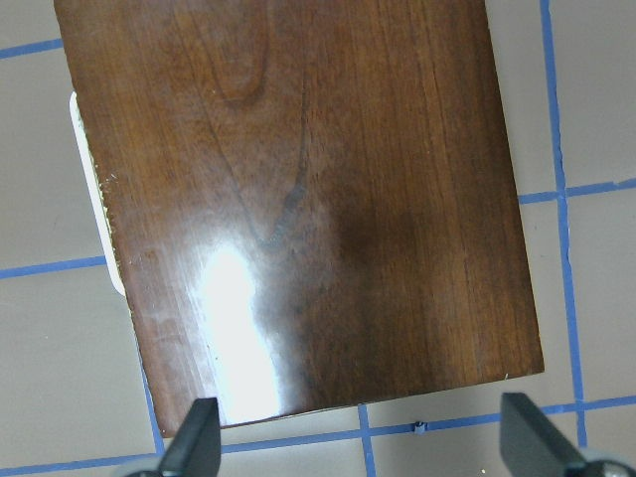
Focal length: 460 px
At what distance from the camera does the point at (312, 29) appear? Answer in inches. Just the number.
11.0
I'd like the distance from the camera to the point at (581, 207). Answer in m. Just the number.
0.492
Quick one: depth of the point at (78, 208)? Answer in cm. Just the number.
51.5
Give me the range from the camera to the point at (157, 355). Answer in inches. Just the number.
11.9
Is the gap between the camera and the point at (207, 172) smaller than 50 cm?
Yes
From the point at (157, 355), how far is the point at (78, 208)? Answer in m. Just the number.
0.291
